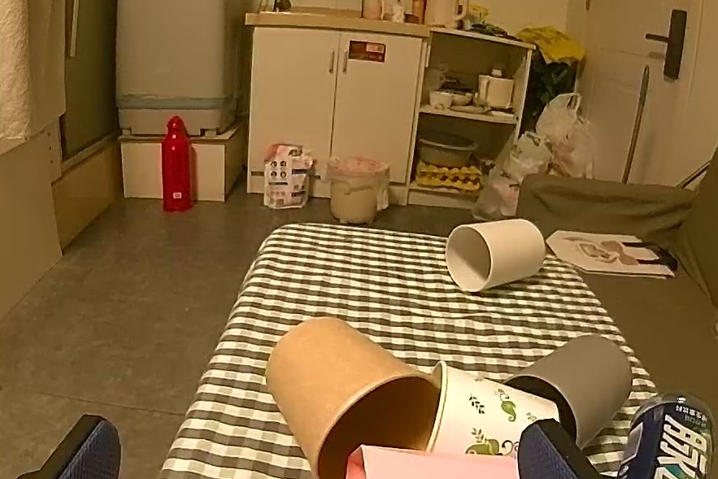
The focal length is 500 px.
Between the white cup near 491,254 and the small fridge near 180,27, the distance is 175cm.
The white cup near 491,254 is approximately 7cm in width.
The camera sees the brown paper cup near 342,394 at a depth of 25cm.
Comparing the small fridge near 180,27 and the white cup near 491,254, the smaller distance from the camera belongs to the white cup.
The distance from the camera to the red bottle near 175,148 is 188cm.
